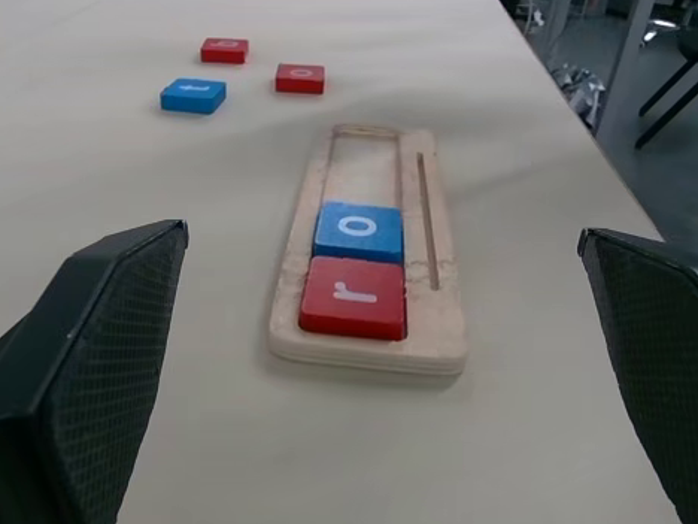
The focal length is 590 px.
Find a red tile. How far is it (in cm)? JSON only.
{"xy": [354, 297], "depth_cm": 17.1}
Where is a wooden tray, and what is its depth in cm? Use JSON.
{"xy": [407, 181], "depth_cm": 24.3}
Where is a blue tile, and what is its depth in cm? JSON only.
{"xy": [351, 230], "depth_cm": 20.0}
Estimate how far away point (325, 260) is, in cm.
18.5
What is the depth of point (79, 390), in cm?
6.2
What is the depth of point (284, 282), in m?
0.181
